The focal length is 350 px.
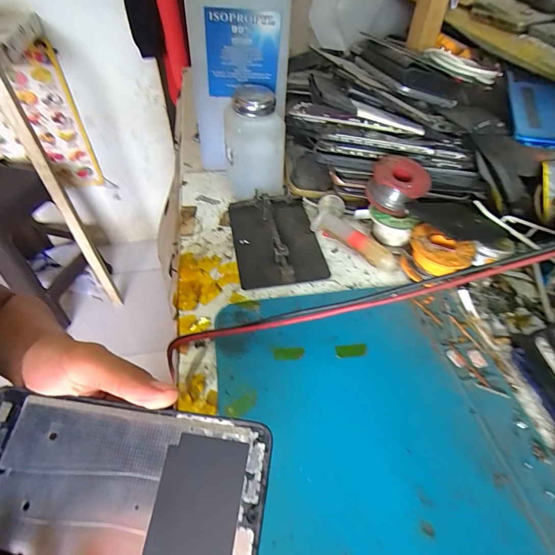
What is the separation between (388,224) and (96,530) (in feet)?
0.964

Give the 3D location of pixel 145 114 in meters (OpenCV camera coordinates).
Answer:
(-0.498, -0.613, 1.320)

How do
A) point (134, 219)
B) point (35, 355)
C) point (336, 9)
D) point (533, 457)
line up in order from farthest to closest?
point (134, 219) → point (336, 9) → point (533, 457) → point (35, 355)

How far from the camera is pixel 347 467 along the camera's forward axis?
0.211 metres

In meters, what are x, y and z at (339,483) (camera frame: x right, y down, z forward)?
(0.036, 0.120, 0.204)

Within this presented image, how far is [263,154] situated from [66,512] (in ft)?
0.990

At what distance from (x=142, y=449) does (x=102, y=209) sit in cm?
159.4

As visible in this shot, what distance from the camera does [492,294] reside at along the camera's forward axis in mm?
298

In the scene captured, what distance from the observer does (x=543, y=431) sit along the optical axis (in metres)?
0.226

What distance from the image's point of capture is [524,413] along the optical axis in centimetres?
23.3

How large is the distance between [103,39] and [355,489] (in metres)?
1.419

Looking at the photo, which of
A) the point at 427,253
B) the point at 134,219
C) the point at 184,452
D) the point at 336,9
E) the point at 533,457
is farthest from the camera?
the point at 134,219

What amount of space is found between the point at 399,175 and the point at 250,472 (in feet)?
0.898

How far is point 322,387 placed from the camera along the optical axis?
242 mm

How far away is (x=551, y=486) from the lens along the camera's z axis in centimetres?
20.2

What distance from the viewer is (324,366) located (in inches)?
9.90

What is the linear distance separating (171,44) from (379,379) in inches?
54.46

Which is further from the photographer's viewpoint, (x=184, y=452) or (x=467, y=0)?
(x=467, y=0)

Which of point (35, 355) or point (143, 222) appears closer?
point (35, 355)

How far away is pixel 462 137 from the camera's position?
1.209 ft

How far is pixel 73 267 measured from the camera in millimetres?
1596

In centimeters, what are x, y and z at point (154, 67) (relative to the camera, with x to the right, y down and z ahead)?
(-42.6, -72.9, 121.9)

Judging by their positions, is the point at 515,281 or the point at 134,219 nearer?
the point at 515,281
